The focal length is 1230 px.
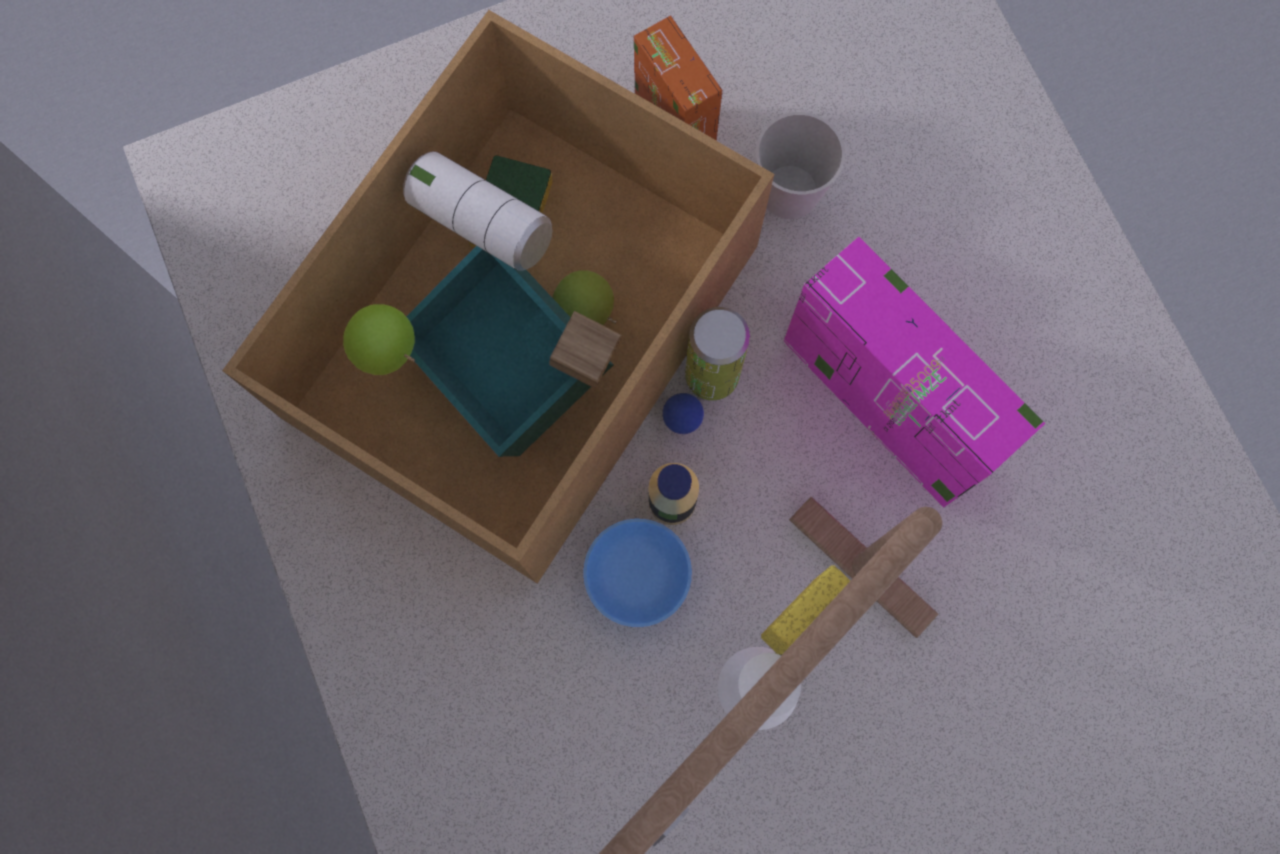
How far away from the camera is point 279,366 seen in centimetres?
111.0

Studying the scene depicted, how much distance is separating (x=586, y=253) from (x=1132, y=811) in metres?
0.730

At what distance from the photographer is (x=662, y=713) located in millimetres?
1133

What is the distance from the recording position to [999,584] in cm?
115.8

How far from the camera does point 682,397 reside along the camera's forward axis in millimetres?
1164

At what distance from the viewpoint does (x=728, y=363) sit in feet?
3.522

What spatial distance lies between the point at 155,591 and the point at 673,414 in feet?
1.629

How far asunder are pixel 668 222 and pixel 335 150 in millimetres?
351

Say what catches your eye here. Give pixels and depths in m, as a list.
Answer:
- ball [683,413]: 1.157 m
- bowl [637,572]: 1.158 m

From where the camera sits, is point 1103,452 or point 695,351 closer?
point 695,351

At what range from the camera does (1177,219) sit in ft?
7.160

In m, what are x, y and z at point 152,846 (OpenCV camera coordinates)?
(-0.351, 0.302, 0.887)

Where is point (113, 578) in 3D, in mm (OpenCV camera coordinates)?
(-437, 126, 1022)

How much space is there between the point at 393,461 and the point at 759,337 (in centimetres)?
37.6

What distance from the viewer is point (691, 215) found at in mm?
1241

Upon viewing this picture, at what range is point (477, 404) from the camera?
1164 mm

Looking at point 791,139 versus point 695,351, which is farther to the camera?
point 791,139

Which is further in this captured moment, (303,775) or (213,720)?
(303,775)
